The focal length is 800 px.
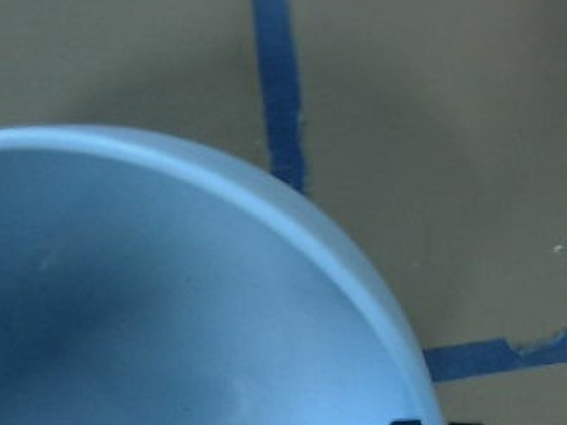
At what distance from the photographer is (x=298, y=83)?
21.2cm

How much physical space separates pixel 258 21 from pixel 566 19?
0.270 ft

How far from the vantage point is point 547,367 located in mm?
224

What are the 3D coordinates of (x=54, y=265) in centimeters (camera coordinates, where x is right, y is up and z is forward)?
(-5.4, -1.2, 19.4)

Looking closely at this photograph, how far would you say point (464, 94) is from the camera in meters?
0.21

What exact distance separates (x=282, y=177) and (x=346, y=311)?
1.74 inches

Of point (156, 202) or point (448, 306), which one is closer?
point (156, 202)

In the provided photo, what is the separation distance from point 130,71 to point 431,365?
11.4 cm

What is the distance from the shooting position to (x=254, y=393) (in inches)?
7.94

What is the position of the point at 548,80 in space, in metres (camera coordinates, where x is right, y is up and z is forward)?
(0.072, 0.036, 0.212)

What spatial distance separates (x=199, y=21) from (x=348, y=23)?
0.04 m

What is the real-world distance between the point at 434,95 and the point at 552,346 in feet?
0.26

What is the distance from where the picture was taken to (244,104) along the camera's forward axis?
0.21 metres

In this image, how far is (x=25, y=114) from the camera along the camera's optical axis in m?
0.21

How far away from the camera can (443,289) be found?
0.22 meters

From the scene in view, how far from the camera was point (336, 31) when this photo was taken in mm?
210

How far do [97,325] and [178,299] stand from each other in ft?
0.07

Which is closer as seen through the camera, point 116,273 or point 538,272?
point 116,273

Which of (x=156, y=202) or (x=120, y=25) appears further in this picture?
(x=120, y=25)

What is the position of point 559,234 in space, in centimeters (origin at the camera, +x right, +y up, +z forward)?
(7.7, -0.6, 21.8)

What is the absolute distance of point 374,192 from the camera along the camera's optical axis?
0.22m
